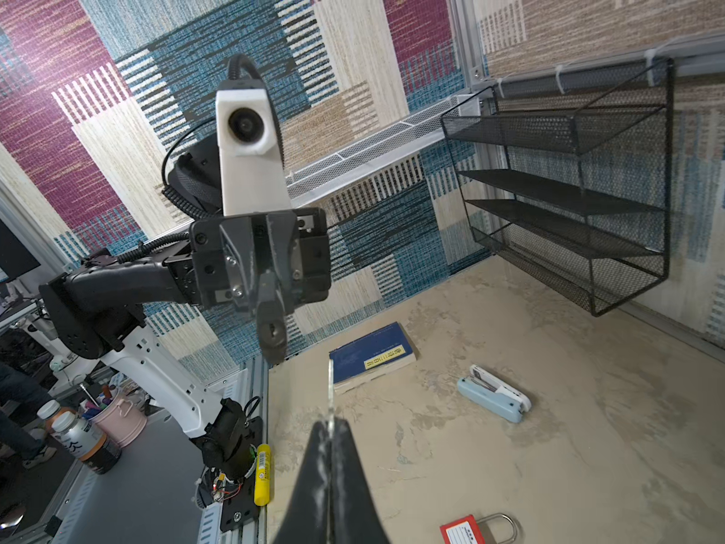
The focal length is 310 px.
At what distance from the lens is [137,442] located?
0.73 metres

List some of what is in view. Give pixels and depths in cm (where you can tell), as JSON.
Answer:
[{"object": "black padlock", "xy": [273, 332], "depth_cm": 13.3}, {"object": "key", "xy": [331, 391]}]

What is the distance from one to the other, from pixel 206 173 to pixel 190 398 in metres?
0.38

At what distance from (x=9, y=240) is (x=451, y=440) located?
104.5 cm

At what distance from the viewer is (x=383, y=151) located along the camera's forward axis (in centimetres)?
66.1

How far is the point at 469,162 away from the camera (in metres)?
0.82

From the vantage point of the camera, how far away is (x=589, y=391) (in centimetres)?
50.4

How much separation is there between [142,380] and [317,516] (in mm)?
503

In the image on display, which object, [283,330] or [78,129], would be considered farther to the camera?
[78,129]

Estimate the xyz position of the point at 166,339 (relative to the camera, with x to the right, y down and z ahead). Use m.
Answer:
(-0.533, 0.172, 0.779)

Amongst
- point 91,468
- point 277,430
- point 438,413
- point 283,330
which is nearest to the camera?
point 283,330

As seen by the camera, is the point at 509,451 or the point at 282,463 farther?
the point at 282,463

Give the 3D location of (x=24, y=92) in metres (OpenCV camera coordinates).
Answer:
(-0.647, -0.322, 0.513)

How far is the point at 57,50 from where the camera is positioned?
0.51m

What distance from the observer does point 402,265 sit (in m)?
0.88

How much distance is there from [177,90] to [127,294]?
45.7cm

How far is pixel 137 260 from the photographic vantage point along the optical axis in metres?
0.34

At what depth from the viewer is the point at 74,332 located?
1.206ft
